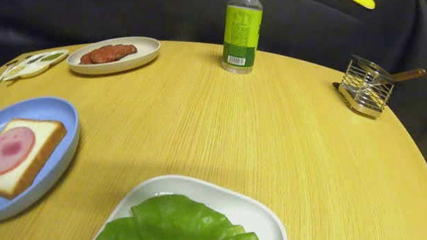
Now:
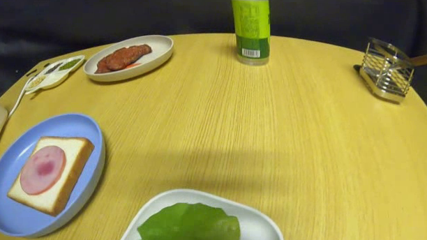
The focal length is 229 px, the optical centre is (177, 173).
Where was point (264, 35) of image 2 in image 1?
[252, 44]
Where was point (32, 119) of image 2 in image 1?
[6, 102]
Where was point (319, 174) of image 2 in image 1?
[302, 173]
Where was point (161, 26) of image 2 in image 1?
[148, 33]
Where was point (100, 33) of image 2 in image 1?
[88, 31]
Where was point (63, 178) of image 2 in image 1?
[29, 160]
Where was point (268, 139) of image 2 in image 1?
[250, 139]
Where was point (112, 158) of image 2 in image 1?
[85, 144]
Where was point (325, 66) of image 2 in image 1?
[305, 80]
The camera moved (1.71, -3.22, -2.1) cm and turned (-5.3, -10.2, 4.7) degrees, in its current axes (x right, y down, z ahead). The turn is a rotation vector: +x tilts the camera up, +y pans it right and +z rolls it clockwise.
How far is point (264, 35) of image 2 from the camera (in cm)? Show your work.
Match in image 1: (252, 44)
Lens distortion: too large to triangulate
Depth by eye ≈ 29.2 cm
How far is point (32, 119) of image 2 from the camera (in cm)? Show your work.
Match in image 1: (6, 102)
Lens distortion: too large to triangulate
Depth by eye ≈ 39.1 cm
